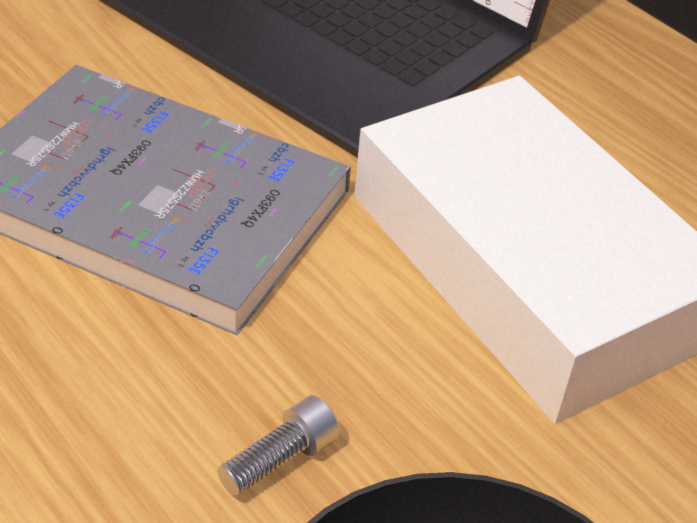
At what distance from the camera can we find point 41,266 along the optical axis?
0.789 m

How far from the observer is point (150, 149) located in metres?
0.843

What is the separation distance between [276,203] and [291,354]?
0.118 metres

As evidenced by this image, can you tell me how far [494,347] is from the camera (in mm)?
755

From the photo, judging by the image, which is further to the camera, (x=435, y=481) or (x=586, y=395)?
(x=586, y=395)

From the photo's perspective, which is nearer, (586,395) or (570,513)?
(570,513)

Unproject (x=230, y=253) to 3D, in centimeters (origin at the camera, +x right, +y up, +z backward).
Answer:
(-7.8, 0.5, -77.4)

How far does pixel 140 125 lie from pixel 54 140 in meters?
0.062

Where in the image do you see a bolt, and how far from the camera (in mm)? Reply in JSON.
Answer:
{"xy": [282, 444], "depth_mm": 671}

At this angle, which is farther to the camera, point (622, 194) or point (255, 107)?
point (255, 107)

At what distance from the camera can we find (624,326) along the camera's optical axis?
69.6 cm

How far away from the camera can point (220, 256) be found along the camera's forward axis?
0.771 metres

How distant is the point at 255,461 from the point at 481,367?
0.170 meters

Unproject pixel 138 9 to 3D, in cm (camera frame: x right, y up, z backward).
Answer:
(-17.7, 21.2, -99.1)

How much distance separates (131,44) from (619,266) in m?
0.462

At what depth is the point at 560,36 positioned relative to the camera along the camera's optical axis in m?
1.025

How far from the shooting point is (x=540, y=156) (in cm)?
80.4

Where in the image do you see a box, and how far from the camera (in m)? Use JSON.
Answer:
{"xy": [536, 242], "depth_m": 0.743}

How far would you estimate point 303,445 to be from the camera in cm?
68.1
